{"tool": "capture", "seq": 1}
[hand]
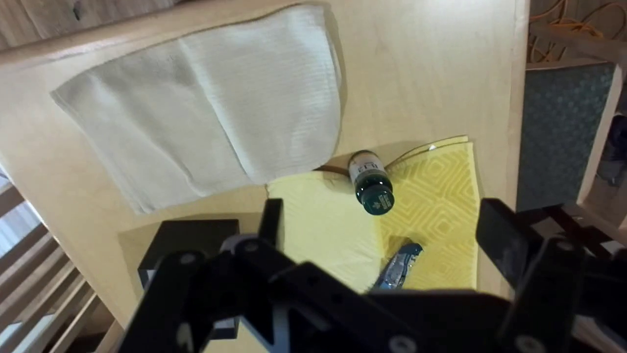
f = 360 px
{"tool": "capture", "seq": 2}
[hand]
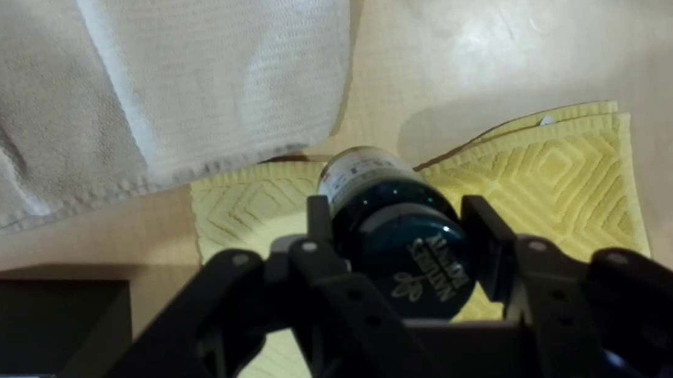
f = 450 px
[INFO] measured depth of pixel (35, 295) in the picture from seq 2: 0.302 m
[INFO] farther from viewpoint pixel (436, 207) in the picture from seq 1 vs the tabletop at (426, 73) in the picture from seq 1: Pixel (436, 207) in the picture from seq 1
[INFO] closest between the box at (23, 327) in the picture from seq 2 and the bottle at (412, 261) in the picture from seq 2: The bottle
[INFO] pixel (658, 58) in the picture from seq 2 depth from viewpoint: 0.335 m
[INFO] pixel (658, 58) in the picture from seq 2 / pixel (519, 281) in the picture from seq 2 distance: 0.310 m
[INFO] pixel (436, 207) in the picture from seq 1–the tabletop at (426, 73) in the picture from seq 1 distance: 0.217 m
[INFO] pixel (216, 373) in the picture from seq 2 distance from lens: 0.097 m
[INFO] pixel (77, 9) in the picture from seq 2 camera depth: 0.274 m
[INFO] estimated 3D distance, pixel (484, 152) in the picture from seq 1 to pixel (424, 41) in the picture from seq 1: 0.202 m
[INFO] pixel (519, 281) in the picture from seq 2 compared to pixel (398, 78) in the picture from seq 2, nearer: Pixel (519, 281) in the picture from seq 2
